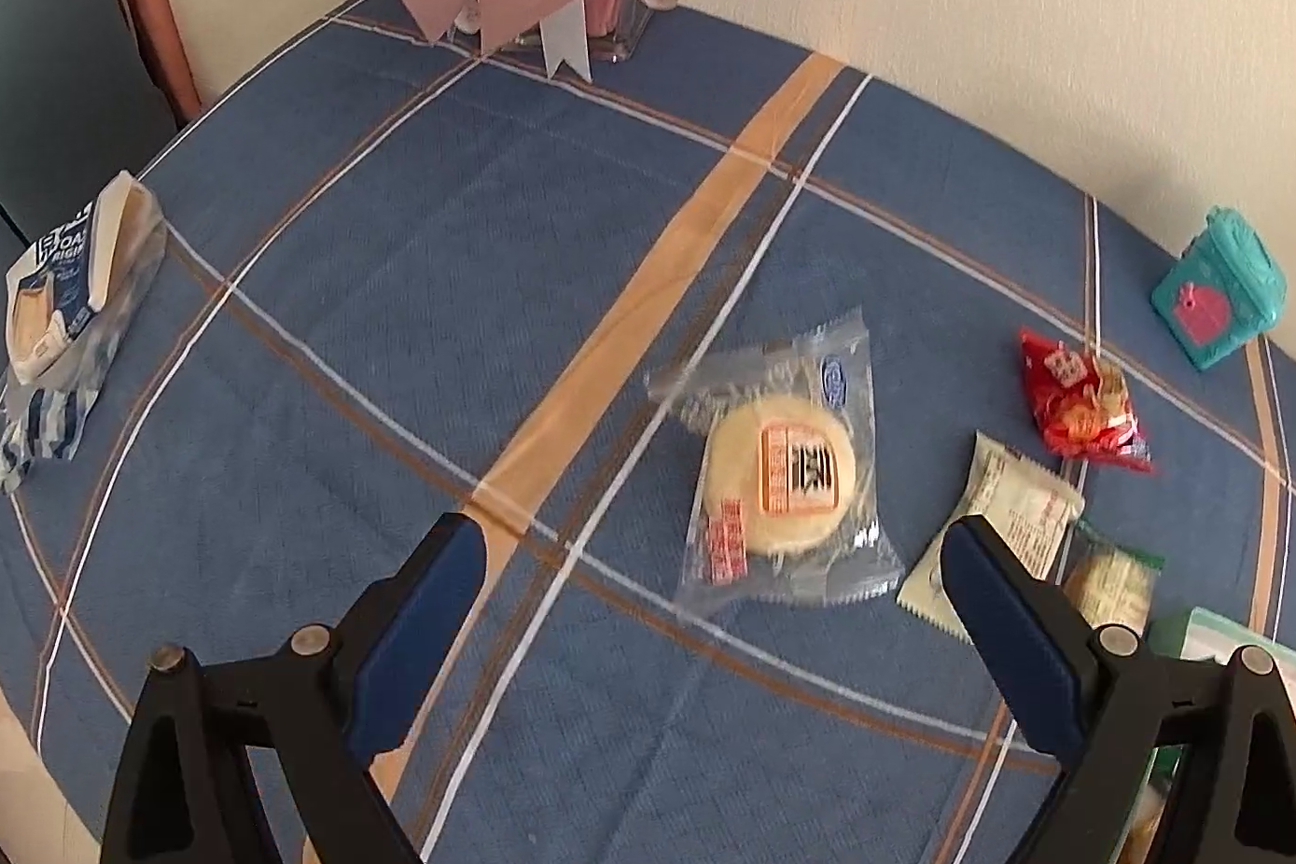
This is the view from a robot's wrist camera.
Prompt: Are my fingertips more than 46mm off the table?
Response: Yes

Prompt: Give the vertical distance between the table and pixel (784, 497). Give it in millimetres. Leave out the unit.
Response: 43

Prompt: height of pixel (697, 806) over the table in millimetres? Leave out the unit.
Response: 0

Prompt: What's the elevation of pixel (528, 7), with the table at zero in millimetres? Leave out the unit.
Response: 89

